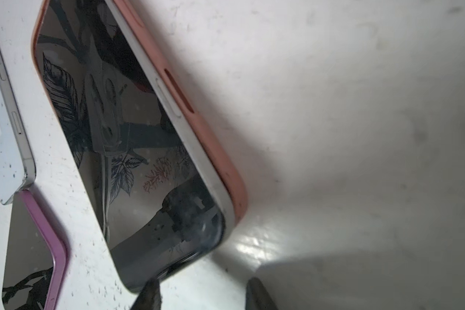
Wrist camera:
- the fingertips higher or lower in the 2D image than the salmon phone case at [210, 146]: lower
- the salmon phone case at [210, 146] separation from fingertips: 5.2 centimetres
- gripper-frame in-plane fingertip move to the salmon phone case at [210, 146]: 0.4 centimetres to the right; 4.8 centimetres up
